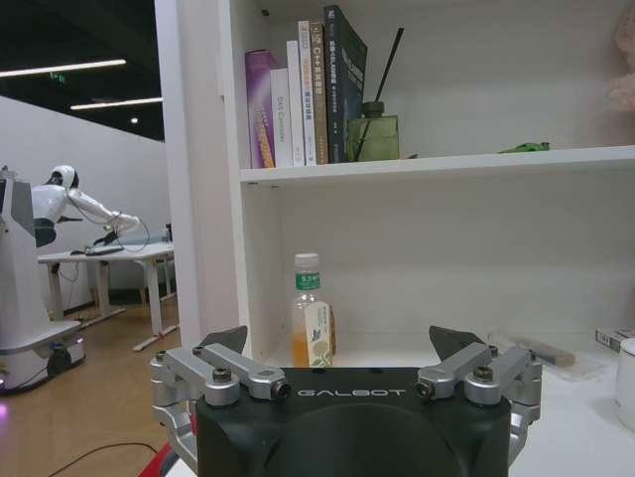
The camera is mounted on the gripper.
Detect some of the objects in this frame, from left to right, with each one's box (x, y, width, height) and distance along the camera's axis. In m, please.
white desk: [39, 242, 140, 109], 3.086 m
purple book: [245, 50, 32, 118], 0.658 m
white book: [270, 69, 23, 99], 0.659 m
white book: [287, 41, 19, 126], 0.648 m
plastic juice bottle: [292, 253, 42, 115], 0.637 m
white book: [299, 21, 18, 145], 0.633 m
brown book: [310, 22, 19, 143], 0.631 m
black book: [324, 6, 43, 157], 0.675 m
green glass diffuser bottle: [348, 101, 52, 60], 0.697 m
clear plastic package: [488, 330, 118, 52], 0.631 m
green toy: [499, 142, 52, 12], 0.625 m
small box: [595, 329, 40, 24], 0.709 m

